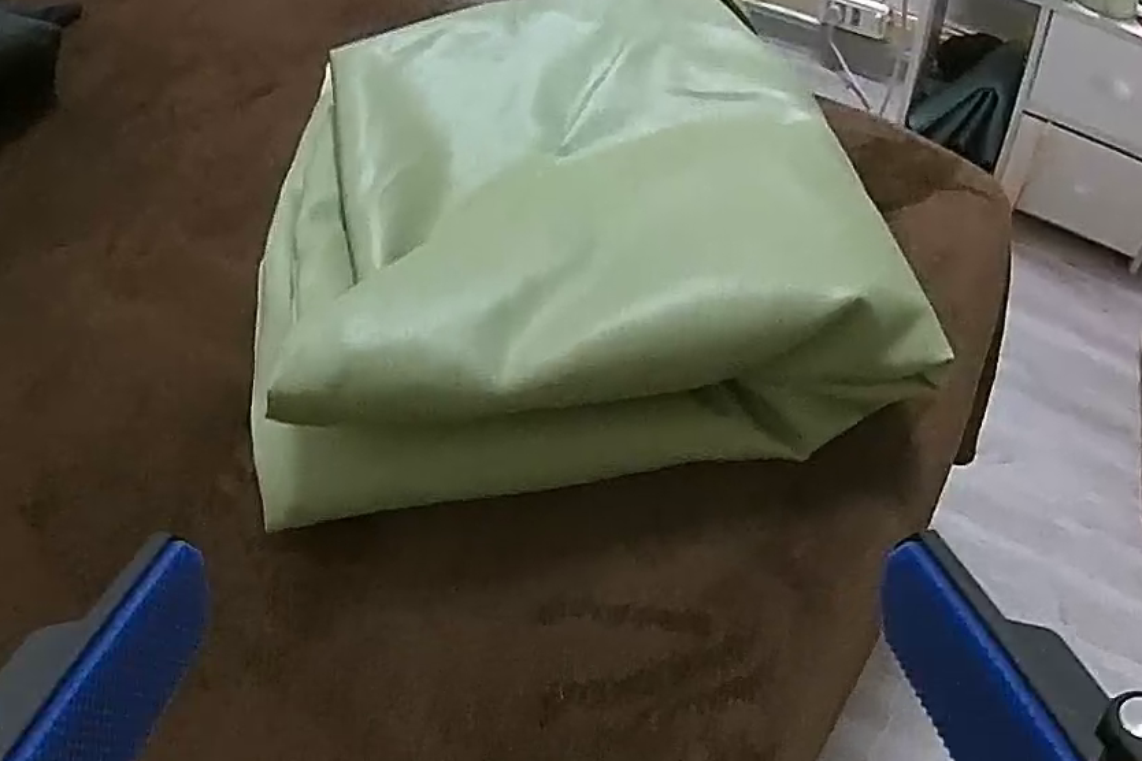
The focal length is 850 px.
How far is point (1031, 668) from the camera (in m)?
0.074
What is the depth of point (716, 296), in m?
0.297
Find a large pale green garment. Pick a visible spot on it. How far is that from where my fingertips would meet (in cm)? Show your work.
Where the fingertips would meet: pixel (533, 527), depth ~ 13.1 cm
Large pale green garment: pixel (578, 236), depth ~ 33.5 cm
Forward = object depth - fingertip depth = 33.5 - 13.1 = 20.4 cm
Right of the fingertips ~ 1.8 cm
Down from the fingertips ~ -6.3 cm
Distance = sqrt(forward**2 + right**2 + down**2) = sqrt(20.4**2 + 1.8**2 + (-6.3)**2) = 21.4 cm
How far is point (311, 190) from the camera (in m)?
0.396
